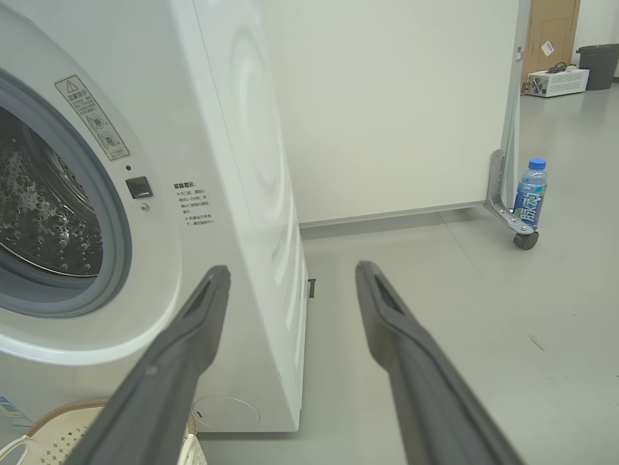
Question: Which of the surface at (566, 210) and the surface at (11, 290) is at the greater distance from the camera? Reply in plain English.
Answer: Ranking the surface at (566, 210) and the surface at (11, 290) by depth, the farther comes out as the surface at (566, 210).

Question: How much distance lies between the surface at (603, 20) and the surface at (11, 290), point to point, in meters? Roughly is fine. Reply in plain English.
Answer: The estimated distance from the surface at (11, 290) to the surface at (603, 20) is 3.38 m.

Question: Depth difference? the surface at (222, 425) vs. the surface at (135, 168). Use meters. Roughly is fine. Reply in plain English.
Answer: Measured from the camera, the surface at (222, 425) sits behind the surface at (135, 168) by 0.21 m.

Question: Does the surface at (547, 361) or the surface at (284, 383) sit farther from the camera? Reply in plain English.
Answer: Looking at the surface at (547, 361) and the surface at (284, 383), the one further back is the surface at (547, 361).

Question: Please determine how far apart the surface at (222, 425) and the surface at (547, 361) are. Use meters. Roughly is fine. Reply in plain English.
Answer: The distance from the surface at (222, 425) to the surface at (547, 361) is 0.59 m.

